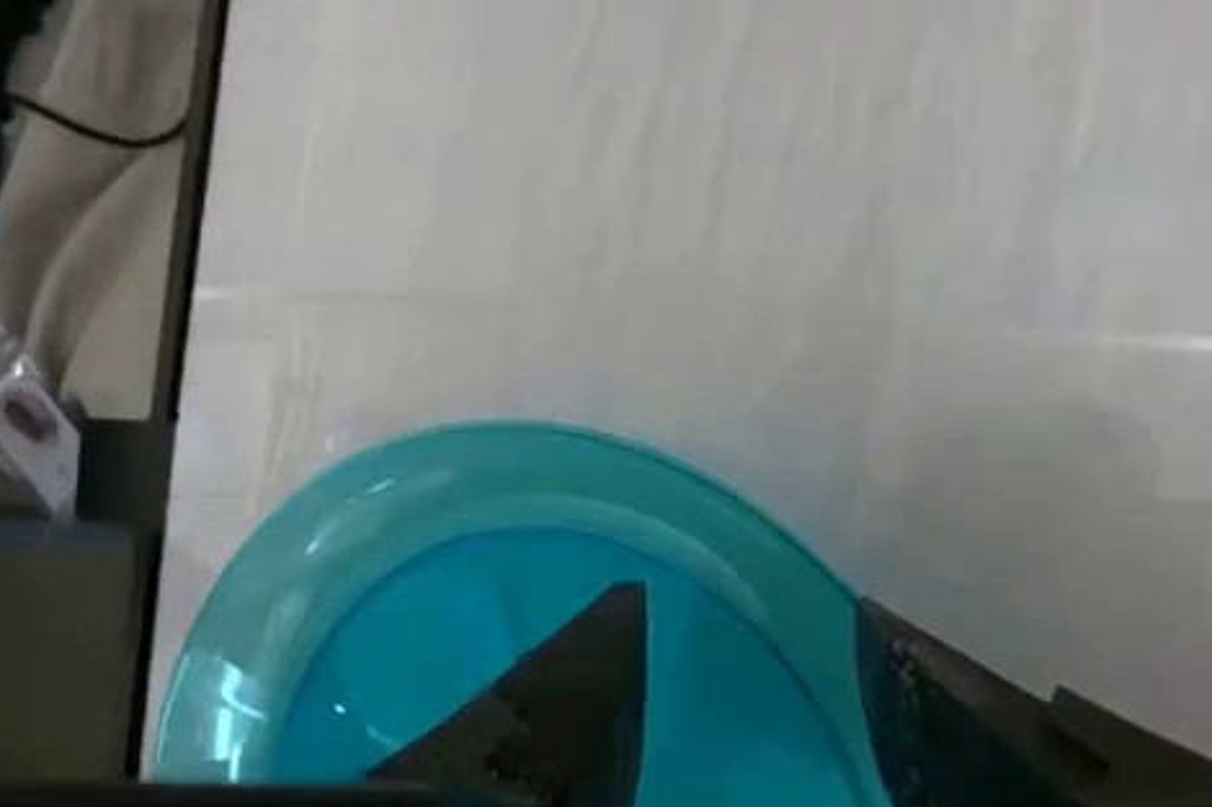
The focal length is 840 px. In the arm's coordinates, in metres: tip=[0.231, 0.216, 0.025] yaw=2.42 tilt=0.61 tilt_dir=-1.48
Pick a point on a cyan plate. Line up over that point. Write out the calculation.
Cyan plate: at (400, 648)
Where the gripper would land: (805, 590)
Offset right in the picture ≈ -0.082 m
Offset up in the picture ≈ -0.015 m
Picture right, in the arm's axes = (cos(yaw), sin(yaw)) = (cos(2.42), sin(2.42)) = (-0.751, 0.661)
Picture up, in the arm's axes = (-sin(yaw), cos(yaw)) = (-0.661, -0.751)
Move = offset right · picture right + offset up · picture up = -0.082 · (-0.751, 0.661) + (-0.015) · (-0.661, -0.751) = (0.071, -0.043) m
New position = tip + move = (0.231, 0.216) + (0.071, -0.043) = (0.302, 0.173) m
Length of the move = √(0.071² + (-0.043)²) = 0.083 m
Already lined up (within 0.02 m)? 0.083 ≥ 0.02, so no
